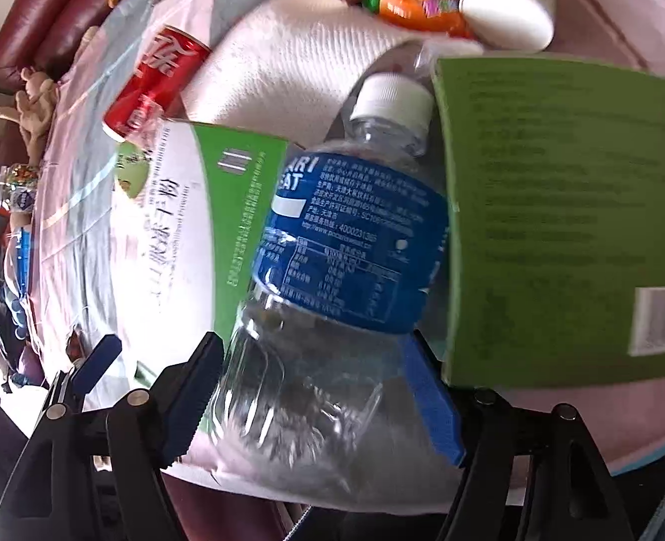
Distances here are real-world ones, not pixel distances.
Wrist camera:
As the crow flies, the point at 376,496 to the point at 268,451 is 2.8 inches.
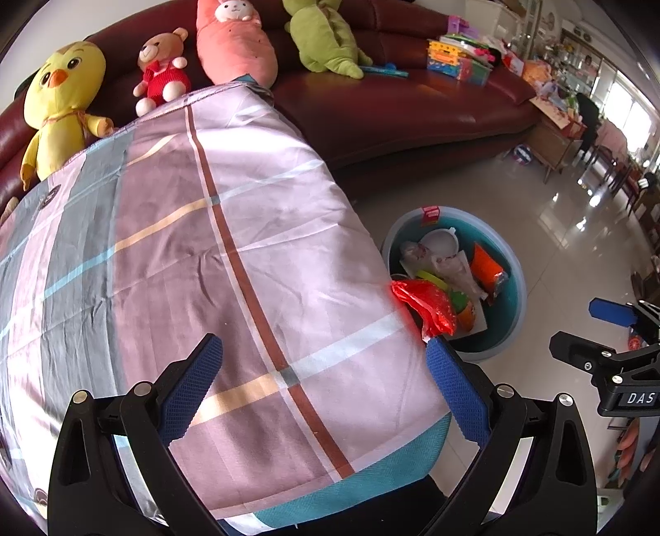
As the crow flies, the point at 227,420 to the point at 327,222 is 7.7 inches.
